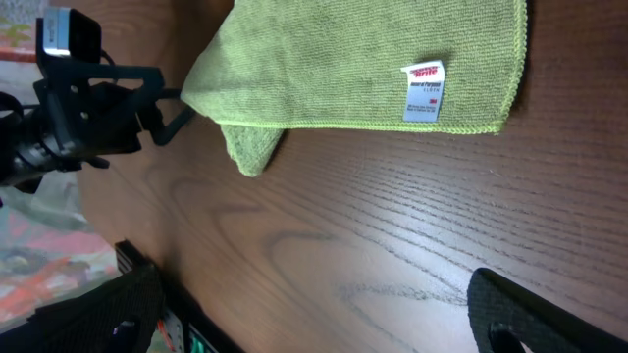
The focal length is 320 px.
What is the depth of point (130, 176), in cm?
55.6
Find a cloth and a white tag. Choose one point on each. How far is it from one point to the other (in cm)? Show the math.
Cloth: at (299, 64), depth ≈ 23.1 cm
White tag: at (426, 73), depth ≈ 17.5 cm
Offset in the image plane ≈ 7.6 cm
Depth offset = 23.1 − 17.5 = 5.6 cm
Distance = √(offset in the image plane² + depth offset²) = √(7.6² + 5.6²) = 9.4 cm
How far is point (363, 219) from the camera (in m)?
0.229
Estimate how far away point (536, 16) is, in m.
0.143
